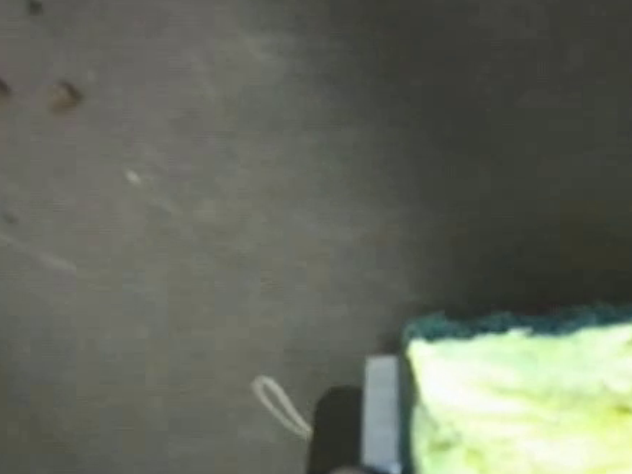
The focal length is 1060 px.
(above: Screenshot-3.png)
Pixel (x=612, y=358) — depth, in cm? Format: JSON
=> {"answer_cm": 14.8}
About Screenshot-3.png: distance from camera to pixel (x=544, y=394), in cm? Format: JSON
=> {"answer_cm": 15.0}
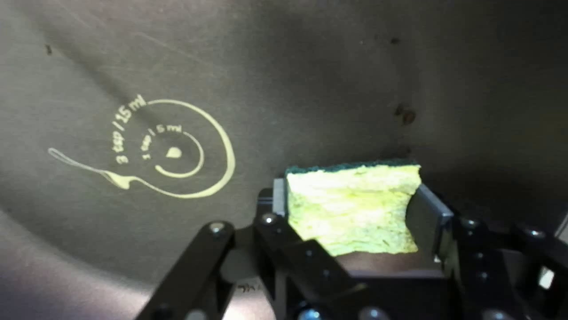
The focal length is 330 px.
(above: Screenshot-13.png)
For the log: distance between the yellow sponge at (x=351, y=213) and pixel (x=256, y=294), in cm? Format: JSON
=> {"answer_cm": 10.2}
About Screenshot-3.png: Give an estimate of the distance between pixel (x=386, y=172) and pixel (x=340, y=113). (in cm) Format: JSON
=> {"answer_cm": 1.1}
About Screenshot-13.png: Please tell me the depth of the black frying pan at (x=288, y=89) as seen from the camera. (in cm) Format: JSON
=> {"answer_cm": 14.2}
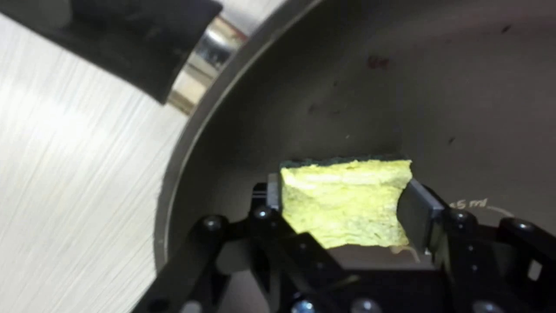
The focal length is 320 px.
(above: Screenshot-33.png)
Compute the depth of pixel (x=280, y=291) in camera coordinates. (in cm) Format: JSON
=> {"answer_cm": 10.3}
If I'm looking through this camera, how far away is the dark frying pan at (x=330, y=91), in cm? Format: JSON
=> {"answer_cm": 15.5}
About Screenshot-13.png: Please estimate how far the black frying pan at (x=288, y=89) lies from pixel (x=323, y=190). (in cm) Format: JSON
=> {"answer_cm": 4.8}
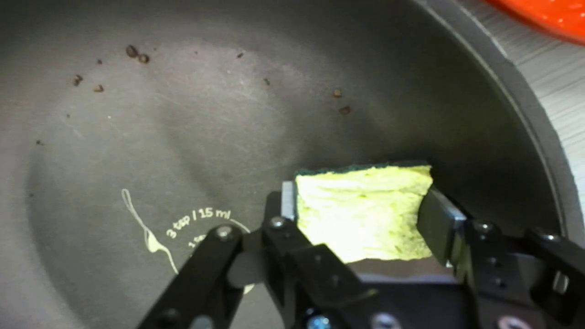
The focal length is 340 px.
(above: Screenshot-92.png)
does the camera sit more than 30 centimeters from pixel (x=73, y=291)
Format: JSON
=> {"answer": false}
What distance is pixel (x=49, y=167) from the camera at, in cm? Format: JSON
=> {"answer_cm": 18.9}
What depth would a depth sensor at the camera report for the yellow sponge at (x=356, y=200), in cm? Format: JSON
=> {"answer_cm": 15.5}
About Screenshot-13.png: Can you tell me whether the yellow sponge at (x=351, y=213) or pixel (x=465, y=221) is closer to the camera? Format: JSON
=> {"answer": "pixel (x=465, y=221)"}
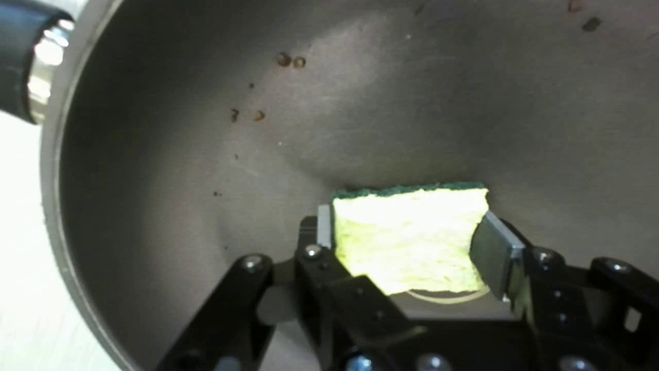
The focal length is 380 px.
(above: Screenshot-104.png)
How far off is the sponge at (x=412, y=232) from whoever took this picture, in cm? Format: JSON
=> {"answer_cm": 15.6}
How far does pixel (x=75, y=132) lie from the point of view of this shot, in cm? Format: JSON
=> {"answer_cm": 12.9}
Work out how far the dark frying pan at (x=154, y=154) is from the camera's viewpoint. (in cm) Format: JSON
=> {"answer_cm": 16.2}
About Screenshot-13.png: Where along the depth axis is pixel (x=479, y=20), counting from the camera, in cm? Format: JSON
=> {"answer_cm": 12.4}
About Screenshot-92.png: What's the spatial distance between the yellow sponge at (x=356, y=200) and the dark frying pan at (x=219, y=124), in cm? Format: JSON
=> {"answer_cm": 7.7}
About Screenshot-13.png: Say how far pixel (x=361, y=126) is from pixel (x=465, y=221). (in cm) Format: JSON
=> {"answer_cm": 5.8}
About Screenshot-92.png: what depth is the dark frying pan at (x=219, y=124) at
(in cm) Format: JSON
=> {"answer_cm": 16.9}
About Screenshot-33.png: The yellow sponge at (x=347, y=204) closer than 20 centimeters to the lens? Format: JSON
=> {"answer": true}
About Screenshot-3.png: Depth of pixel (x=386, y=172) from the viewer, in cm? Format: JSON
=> {"answer_cm": 15.8}
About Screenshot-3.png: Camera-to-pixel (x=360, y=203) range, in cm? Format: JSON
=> {"answer_cm": 16.1}
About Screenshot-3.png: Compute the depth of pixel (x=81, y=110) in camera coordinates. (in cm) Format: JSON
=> {"answer_cm": 16.0}
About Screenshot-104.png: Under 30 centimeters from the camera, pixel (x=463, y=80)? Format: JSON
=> {"answer": true}
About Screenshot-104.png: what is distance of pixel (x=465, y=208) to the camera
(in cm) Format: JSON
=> {"answer_cm": 15.2}
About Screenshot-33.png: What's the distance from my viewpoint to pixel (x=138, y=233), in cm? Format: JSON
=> {"answer_cm": 22.4}
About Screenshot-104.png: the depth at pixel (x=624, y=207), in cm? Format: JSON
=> {"answer_cm": 15.6}
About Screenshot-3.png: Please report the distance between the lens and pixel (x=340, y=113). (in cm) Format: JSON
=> {"answer_cm": 15.4}
